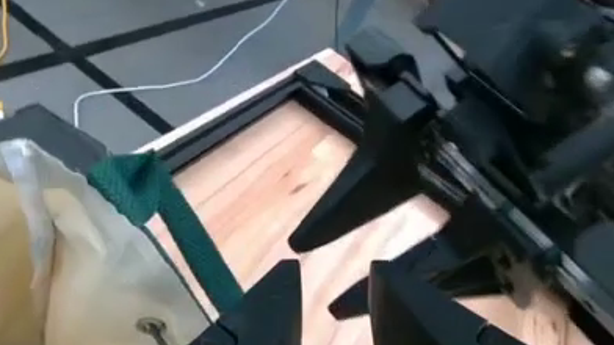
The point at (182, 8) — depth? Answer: 260.1 centimeters.
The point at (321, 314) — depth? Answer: 39.7 centimeters.
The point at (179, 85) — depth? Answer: 208.1 centimeters.
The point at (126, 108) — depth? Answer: 180.3 centimeters.
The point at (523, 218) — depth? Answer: 18.9 centimeters.
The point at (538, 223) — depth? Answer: 18.9 centimeters.
